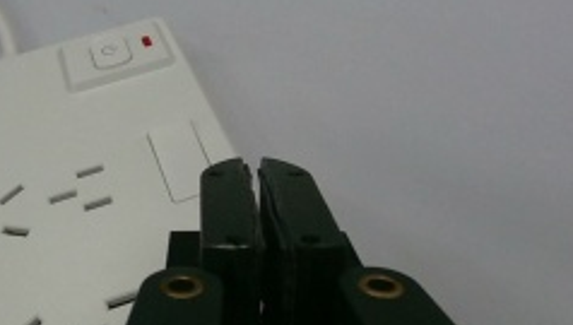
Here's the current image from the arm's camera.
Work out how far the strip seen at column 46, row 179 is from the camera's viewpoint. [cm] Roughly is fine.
I'd estimate 14 centimeters.
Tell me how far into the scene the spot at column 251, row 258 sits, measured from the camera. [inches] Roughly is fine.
It's roughly 3 inches from the lens.
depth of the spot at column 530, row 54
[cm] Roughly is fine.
22 centimeters.
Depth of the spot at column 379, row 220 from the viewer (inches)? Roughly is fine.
The depth is 7 inches.
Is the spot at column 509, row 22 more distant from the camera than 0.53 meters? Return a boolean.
False
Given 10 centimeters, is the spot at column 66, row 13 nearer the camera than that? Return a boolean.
False
